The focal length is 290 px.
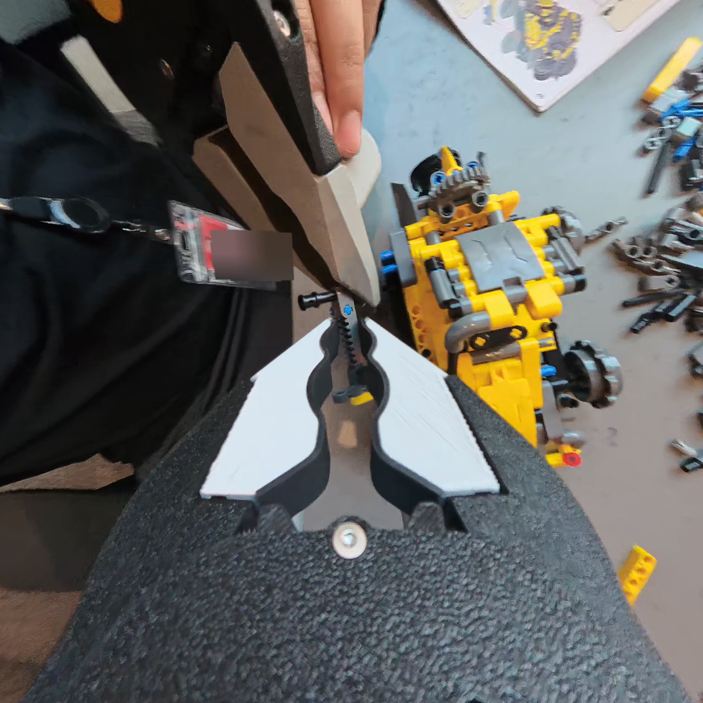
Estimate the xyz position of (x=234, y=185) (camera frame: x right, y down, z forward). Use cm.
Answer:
(-5.1, -7.3, 12.9)

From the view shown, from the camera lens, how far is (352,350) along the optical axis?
0.151 metres

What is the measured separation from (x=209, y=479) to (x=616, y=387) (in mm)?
186

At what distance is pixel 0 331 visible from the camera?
183 millimetres

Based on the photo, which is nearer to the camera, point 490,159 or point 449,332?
point 449,332

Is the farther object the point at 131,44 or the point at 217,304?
the point at 217,304

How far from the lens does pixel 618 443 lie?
184mm

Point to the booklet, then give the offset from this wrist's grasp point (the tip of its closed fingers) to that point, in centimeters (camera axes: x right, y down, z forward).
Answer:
(540, 41), offset (12.7, -19.3, 4.5)

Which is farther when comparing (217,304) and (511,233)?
(217,304)

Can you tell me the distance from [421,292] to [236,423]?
110mm

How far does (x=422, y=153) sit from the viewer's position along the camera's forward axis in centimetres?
21.1

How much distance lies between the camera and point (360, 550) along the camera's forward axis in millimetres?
51

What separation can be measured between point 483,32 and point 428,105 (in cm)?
5.8

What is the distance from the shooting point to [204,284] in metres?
0.288

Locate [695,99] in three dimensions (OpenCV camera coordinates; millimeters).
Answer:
(211, -155, 181)

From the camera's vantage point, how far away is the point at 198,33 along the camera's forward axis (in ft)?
0.288

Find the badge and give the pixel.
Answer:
(232, 253)

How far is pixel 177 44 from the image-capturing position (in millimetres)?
91

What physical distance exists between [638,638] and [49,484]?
1.412m
